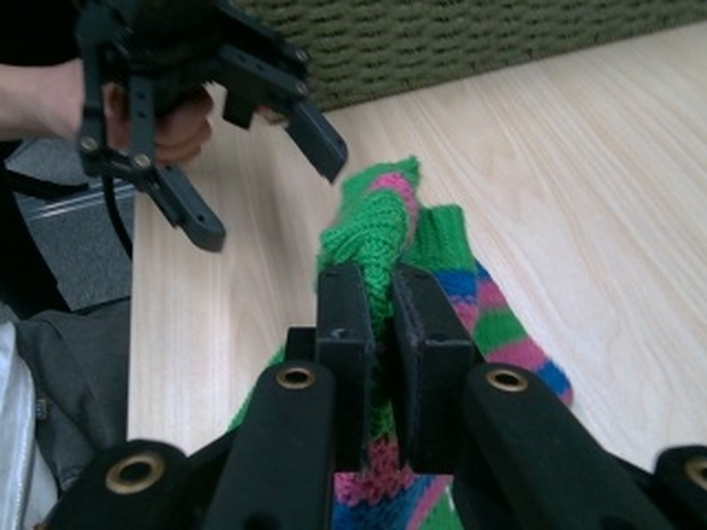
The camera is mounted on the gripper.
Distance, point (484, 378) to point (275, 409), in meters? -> 0.031 m
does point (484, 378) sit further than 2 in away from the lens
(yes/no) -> yes
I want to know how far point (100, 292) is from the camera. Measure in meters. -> 1.111 m
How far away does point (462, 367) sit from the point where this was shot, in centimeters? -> 7.6 cm
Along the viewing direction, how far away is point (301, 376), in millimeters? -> 71 mm
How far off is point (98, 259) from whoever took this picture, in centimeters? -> 117.0 cm
